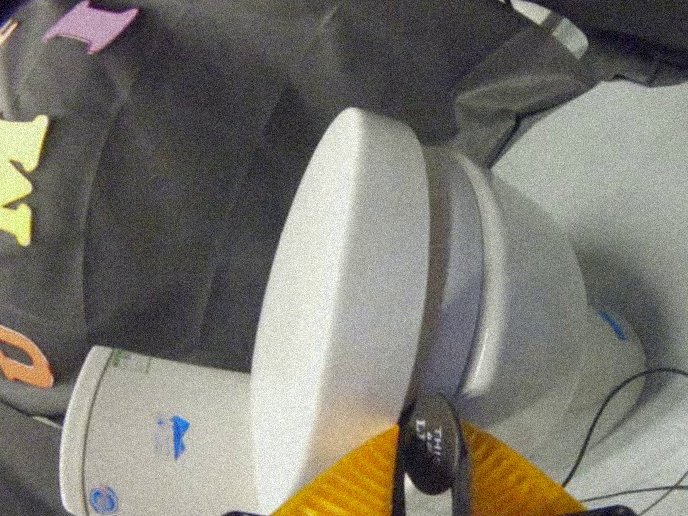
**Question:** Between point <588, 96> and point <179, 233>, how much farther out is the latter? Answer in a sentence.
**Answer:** From the viewpoint, point <179, 233> is farther than point <588, 96> by approximately 340 millimeters.

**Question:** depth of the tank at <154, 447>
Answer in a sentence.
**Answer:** In camera coordinates, the tank at <154, 447> has a depth of 385 millimeters.

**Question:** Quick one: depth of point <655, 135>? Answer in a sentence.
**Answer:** Point <655, 135> sits 377 millimeters from the camera.

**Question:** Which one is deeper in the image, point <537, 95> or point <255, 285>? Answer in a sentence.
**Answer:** From the camera's viewpoint, the farther of point <255, 285> and point <537, 95> is point <255, 285>.

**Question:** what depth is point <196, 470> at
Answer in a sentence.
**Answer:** In this image, the depth of point <196, 470> is roughly 374 millimeters.

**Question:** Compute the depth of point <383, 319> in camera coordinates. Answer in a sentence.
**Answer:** Point <383, 319> sits 124 millimeters from the camera.

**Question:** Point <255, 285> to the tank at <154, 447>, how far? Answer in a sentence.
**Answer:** The vector from point <255, 285> to the tank at <154, 447> has a length of 688 millimeters.

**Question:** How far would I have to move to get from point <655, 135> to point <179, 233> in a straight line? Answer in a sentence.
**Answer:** The estimated distance from point <179, 233> to point <655, 135> is 1075 millimeters.

